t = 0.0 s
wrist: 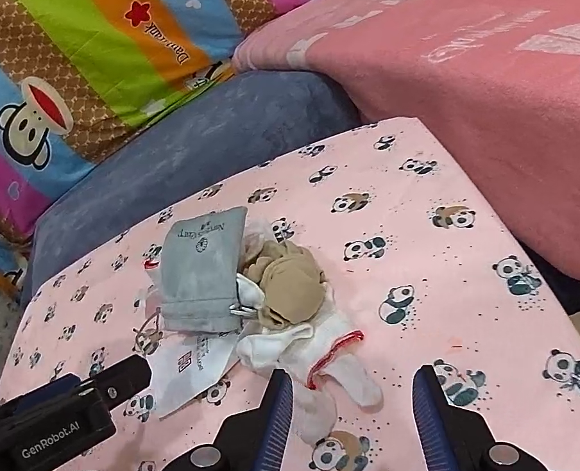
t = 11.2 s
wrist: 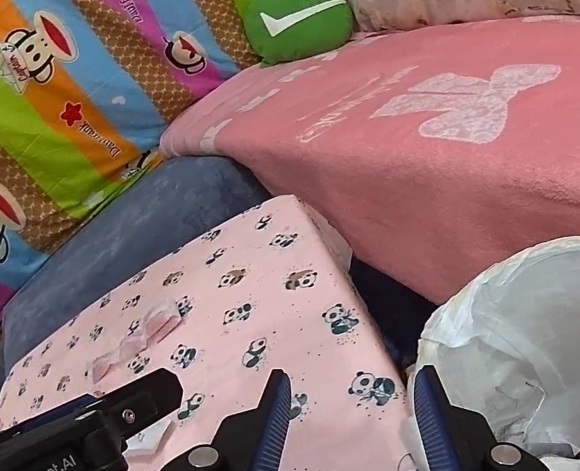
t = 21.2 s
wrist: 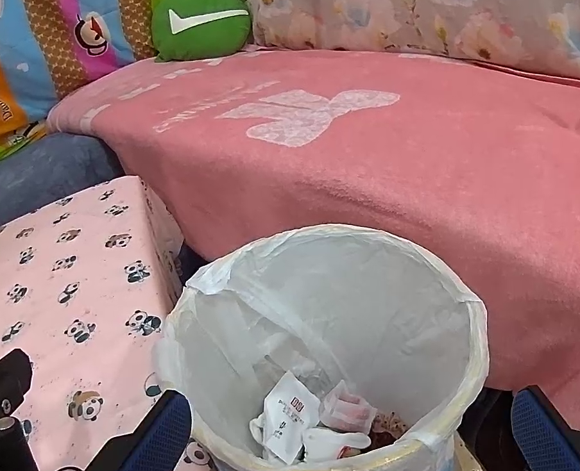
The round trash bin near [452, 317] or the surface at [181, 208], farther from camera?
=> The surface at [181, 208]
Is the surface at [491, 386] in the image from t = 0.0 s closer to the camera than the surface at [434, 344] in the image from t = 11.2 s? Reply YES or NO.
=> YES
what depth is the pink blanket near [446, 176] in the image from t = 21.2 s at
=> 40.5 cm
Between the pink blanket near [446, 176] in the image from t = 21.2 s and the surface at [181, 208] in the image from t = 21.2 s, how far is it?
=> 45.1 cm
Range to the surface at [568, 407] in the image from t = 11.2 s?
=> 33.4 cm
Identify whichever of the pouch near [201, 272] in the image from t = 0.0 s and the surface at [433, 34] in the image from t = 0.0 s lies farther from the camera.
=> The surface at [433, 34] in the image from t = 0.0 s
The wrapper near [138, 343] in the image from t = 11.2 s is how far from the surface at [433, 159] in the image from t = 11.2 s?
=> 40.1 cm
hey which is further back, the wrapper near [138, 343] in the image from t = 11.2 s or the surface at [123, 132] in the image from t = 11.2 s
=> The surface at [123, 132] in the image from t = 11.2 s
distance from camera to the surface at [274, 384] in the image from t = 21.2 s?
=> 44.1 cm
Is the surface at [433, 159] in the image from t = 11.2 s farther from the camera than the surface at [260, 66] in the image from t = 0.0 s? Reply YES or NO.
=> NO
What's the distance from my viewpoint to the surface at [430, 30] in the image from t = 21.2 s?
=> 88.4 cm
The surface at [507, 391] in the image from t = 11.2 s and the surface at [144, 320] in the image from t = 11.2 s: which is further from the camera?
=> The surface at [144, 320] in the image from t = 11.2 s
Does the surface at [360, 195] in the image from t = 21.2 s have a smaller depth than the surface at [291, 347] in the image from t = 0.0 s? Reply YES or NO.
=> NO
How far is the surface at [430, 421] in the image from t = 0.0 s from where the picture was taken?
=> 8.8 cm
